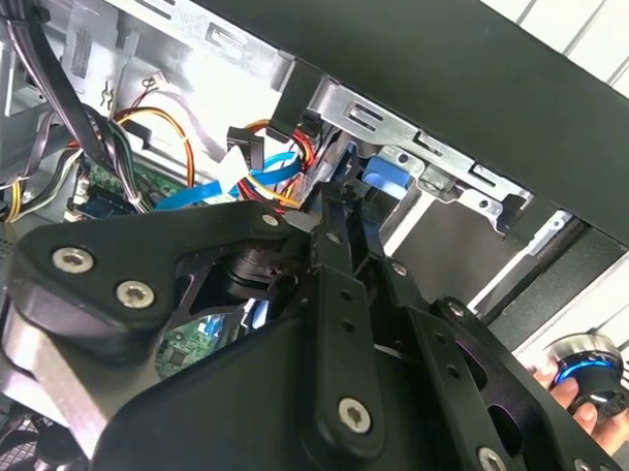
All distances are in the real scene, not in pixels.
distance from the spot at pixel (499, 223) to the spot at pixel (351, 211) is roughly 0.057 m
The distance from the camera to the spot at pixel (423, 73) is 0.117 m.
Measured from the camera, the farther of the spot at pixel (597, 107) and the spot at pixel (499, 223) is the spot at pixel (499, 223).
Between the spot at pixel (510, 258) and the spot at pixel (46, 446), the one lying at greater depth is the spot at pixel (46, 446).
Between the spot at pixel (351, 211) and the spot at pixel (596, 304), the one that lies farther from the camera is the spot at pixel (596, 304).
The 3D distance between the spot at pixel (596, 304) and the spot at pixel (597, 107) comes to 0.320 m.
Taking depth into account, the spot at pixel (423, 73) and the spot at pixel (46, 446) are 0.401 m apart.
